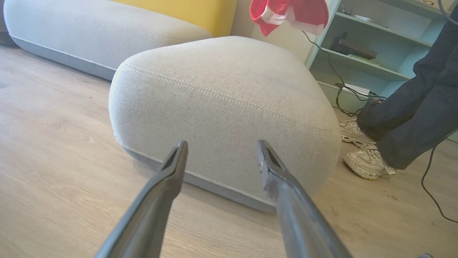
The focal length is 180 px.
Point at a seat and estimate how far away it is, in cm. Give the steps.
Pixel: (222, 89)
Opposite edges: (117, 68), (338, 156)
Apparent size = sqrt((338 - 117)^2 + (156 - 68)^2) = 238 px
True size: about 52.8 cm
Depth = focal length * true size / apparent size = 180 * 52.8 / 238 = 39.9 cm
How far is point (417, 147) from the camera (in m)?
0.687
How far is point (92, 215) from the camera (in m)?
0.422
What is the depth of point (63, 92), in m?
0.790
